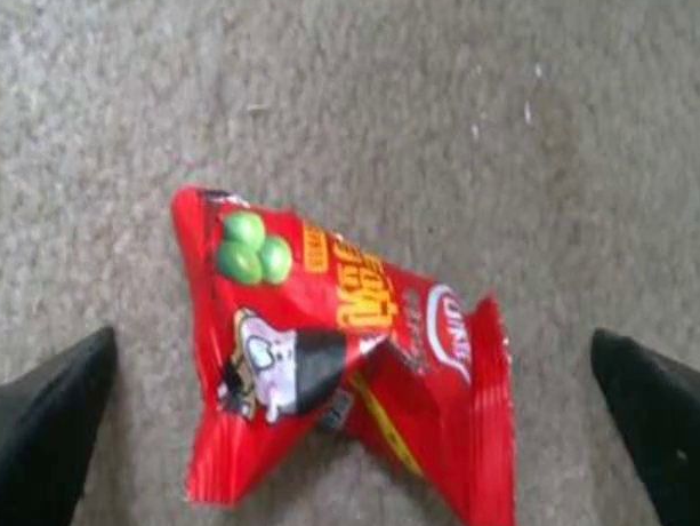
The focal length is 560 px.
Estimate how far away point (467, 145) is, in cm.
13.3
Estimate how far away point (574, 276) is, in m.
0.131
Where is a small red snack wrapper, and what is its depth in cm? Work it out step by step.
Location: (318, 332)
Endpoints: (195, 344), (508, 379)
Apparent span = sqrt((508 - 195)^2 + (379 - 344)^2) = 315 px
Real span: about 6.2 cm
Distance = focal length * real span / apparent span = 560 * 6.2 / 315 = 11.0 cm
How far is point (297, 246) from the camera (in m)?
0.111
